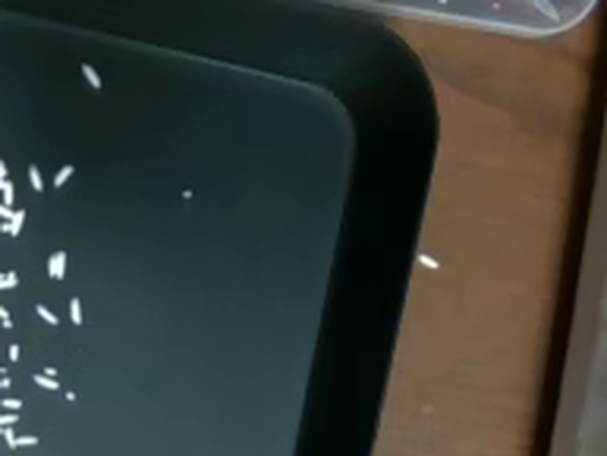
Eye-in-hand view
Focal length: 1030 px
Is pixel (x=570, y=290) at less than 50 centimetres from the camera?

Yep

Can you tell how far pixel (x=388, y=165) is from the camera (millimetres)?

278 millimetres

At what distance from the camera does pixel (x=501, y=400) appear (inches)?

11.6 inches

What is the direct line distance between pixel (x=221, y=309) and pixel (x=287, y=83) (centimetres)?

6.3 centimetres

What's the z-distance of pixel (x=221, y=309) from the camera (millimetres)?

277 millimetres

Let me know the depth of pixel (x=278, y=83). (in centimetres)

28.1 centimetres

